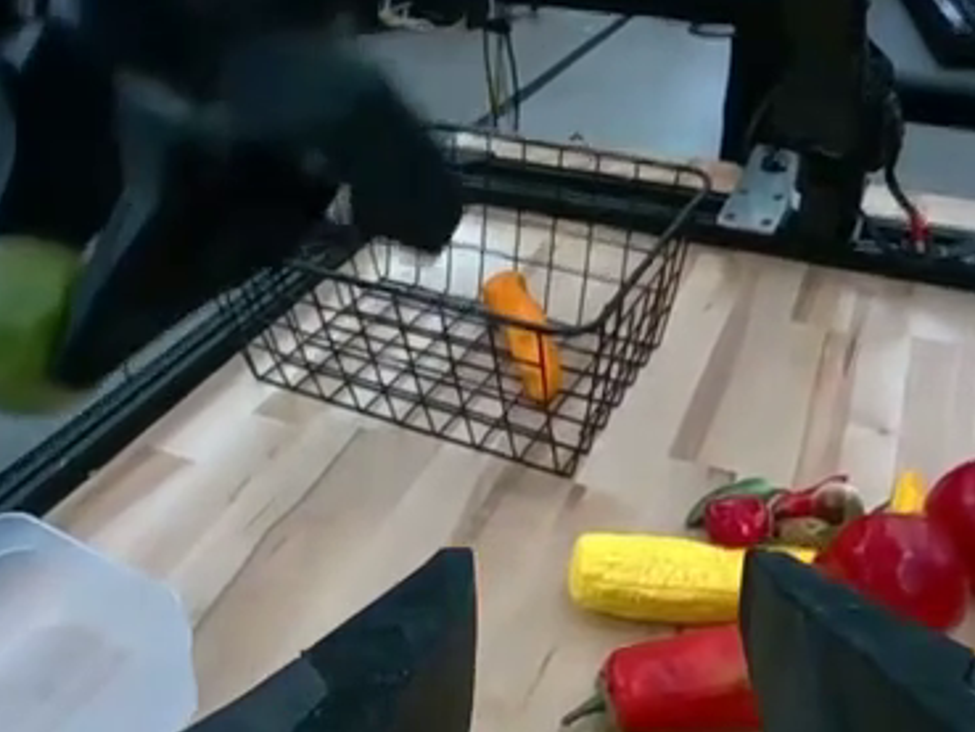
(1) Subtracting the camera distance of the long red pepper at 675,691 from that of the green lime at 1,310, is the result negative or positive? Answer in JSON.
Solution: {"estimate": "negative"}
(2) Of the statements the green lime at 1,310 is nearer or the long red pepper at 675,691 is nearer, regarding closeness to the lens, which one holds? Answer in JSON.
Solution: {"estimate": "the green lime is nearer"}
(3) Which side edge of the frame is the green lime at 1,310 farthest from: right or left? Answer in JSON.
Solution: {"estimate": "right"}
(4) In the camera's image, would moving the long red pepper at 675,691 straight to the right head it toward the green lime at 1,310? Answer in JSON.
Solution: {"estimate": "no"}
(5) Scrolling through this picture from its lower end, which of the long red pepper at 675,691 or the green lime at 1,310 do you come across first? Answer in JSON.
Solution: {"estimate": "the long red pepper"}
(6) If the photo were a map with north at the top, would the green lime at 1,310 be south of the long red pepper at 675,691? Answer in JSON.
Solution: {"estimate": "no"}
